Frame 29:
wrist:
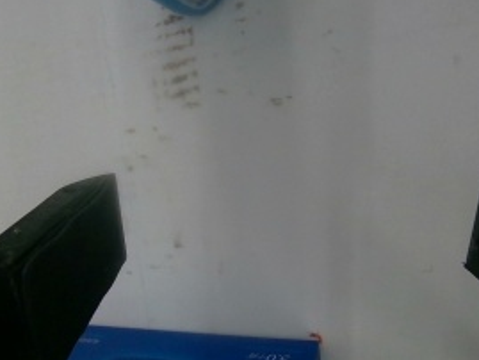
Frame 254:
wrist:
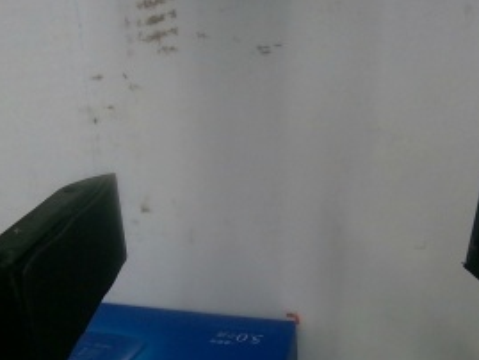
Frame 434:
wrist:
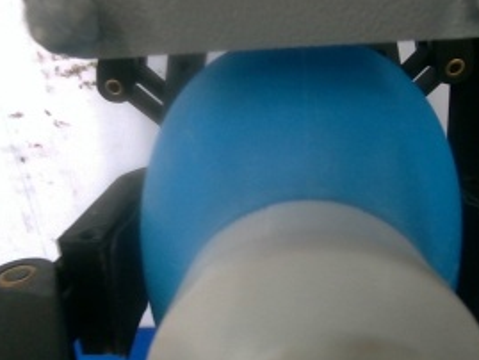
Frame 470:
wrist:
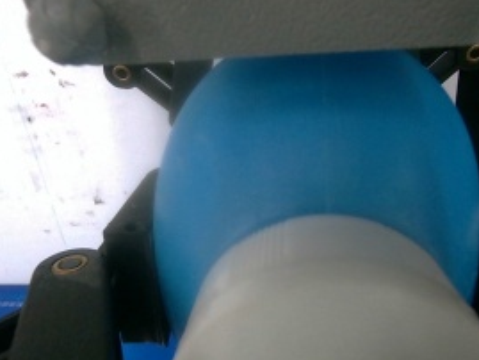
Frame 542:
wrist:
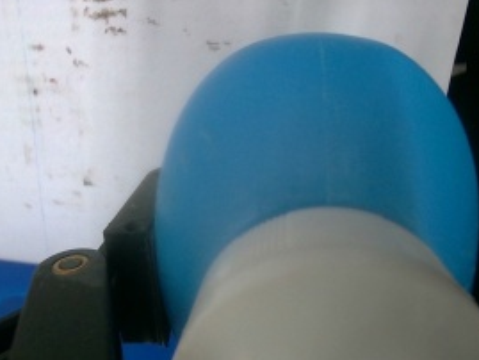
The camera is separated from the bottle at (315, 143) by 3.2 in.
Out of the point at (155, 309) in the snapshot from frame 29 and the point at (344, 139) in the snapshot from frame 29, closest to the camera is the point at (344, 139) in the snapshot from frame 29.
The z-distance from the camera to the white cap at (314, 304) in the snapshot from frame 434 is 1.7 in.
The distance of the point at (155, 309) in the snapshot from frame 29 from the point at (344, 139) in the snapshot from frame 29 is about 8.6 in.
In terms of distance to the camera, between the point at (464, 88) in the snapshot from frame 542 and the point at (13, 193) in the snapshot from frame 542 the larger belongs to the point at (464, 88) in the snapshot from frame 542.
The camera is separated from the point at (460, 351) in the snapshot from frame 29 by 10.8 in.
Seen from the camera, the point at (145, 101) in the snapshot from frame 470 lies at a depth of 10.5 in.
